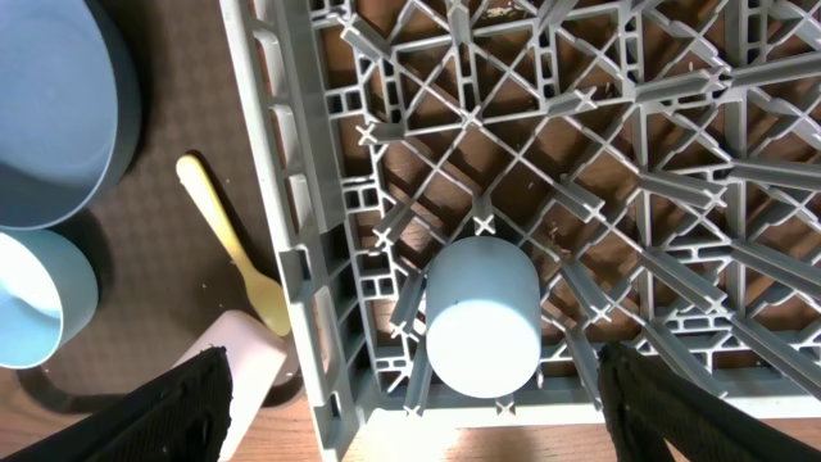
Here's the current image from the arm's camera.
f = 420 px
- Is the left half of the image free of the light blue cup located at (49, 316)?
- No.
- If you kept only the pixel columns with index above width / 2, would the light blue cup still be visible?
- No.
